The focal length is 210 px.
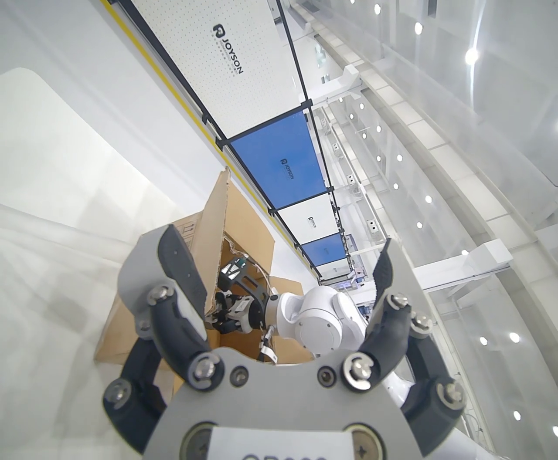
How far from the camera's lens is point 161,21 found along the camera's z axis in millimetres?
1417

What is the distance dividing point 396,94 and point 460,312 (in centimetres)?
611.7

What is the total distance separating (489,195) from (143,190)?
20.113ft

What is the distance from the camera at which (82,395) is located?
0.261m

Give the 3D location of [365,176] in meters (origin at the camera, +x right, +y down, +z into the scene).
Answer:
(2.699, -1.753, 6.748)

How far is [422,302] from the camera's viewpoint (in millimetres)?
82

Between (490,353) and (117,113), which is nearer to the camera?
(117,113)

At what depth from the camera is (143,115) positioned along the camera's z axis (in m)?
1.339

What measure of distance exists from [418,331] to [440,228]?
644.3cm

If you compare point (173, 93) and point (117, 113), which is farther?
point (173, 93)

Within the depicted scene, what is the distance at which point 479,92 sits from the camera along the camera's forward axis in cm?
345.4

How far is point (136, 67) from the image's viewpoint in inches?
55.70

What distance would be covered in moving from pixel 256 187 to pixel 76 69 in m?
2.038

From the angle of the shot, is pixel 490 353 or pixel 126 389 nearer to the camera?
pixel 126 389

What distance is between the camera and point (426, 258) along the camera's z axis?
5574 mm

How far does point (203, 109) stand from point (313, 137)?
1.557m

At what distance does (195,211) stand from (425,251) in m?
6.183

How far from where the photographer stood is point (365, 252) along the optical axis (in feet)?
19.484

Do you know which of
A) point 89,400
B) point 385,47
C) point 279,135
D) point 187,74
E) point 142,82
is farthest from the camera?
point 385,47

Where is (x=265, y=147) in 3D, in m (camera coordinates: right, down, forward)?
(-0.202, -0.970, 2.430)

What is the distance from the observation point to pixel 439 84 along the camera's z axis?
421.0 centimetres

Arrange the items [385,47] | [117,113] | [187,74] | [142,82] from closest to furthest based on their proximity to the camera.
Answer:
[117,113], [142,82], [187,74], [385,47]

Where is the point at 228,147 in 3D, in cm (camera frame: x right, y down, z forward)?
(-63.0, -96.0, 239.6)
